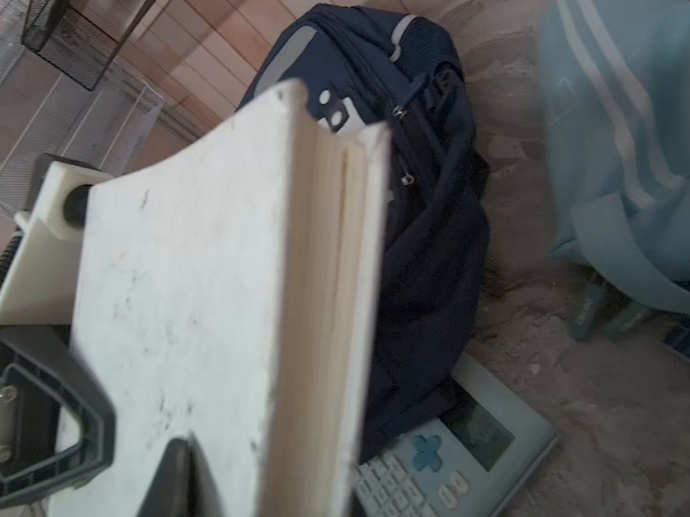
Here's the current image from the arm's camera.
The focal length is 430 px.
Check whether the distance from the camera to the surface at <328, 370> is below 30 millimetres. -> No
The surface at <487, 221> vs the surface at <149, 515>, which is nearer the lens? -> The surface at <149, 515>
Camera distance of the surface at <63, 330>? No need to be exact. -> 183 millimetres
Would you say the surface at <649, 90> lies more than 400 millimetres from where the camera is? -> No
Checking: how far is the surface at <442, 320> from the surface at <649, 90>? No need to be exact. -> 154 millimetres
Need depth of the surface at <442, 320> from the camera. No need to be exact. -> 292 millimetres
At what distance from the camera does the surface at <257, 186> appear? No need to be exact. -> 72 millimetres
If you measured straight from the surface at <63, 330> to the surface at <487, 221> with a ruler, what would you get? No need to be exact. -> 266 millimetres
